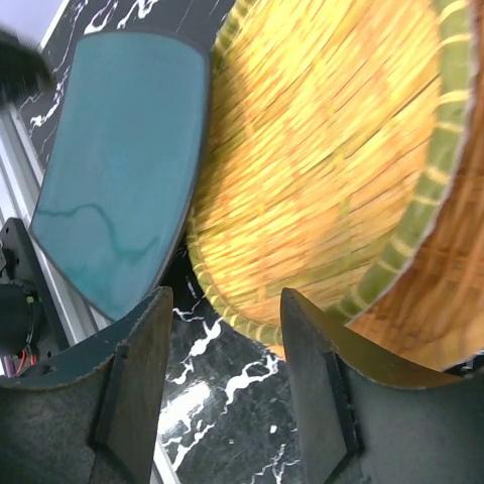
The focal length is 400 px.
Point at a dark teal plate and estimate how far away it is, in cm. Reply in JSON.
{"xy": [110, 214], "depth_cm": 26.4}
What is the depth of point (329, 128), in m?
0.171
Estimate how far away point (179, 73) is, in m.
0.215
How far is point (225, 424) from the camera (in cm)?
22.9
